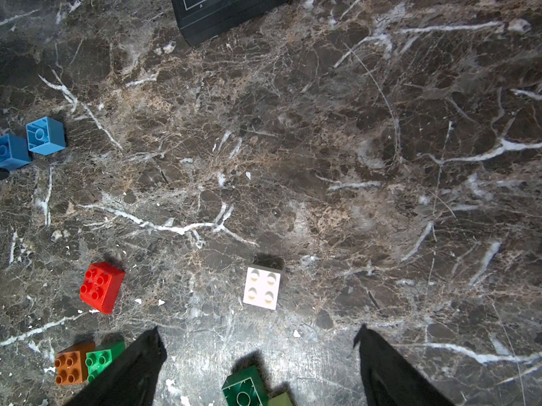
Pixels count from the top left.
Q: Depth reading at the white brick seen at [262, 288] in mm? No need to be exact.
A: It's roughly 213 millimeters from the lens.
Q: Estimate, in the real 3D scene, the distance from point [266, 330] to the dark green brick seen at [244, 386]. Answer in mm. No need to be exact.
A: They're about 50 millimeters apart.
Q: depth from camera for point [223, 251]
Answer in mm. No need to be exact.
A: 241 millimeters.
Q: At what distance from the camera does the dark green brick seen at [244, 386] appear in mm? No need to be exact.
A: Estimated at 210 millimeters.
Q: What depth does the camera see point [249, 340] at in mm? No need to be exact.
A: Close to 230 millimeters.
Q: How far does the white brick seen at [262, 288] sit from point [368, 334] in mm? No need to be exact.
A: I'd say 137 millimeters.
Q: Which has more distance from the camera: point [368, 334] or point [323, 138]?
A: My answer is point [323, 138].
